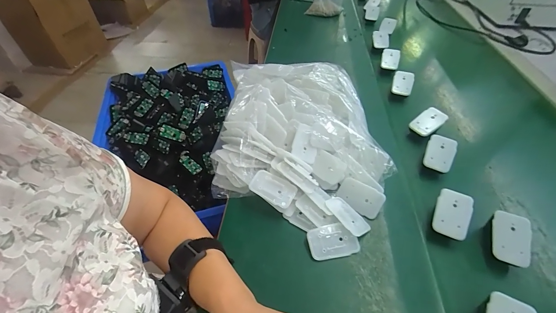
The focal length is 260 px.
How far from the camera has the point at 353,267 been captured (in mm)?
352

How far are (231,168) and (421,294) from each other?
315 mm

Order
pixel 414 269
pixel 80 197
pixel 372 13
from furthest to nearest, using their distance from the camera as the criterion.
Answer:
pixel 372 13 > pixel 414 269 > pixel 80 197

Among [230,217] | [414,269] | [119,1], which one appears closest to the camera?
[414,269]

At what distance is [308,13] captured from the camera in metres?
0.950

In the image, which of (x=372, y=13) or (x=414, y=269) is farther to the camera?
(x=372, y=13)

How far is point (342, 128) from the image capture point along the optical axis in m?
0.442

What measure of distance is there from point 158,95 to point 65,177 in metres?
0.680

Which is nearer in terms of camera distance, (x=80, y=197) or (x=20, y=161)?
(x=20, y=161)

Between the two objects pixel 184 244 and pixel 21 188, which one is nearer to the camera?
pixel 21 188

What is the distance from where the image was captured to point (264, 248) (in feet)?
1.269

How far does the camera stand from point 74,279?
0.177m

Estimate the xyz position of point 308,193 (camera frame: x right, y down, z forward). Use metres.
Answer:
(0.047, 0.058, 0.408)

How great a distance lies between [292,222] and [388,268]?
0.144 metres

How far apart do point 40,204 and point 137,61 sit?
92.38 inches

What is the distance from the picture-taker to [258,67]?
0.570 m

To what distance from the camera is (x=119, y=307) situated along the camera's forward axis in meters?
0.186

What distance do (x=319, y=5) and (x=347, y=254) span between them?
2.769 ft

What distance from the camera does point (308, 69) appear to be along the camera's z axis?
539 mm

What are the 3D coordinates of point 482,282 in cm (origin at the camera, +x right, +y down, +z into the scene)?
(27.0, 16.6, 34.6)

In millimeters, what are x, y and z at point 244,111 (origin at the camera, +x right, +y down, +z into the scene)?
(-61, -83, 483)

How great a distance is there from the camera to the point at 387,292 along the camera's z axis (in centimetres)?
33.2

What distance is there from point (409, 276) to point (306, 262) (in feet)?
0.446
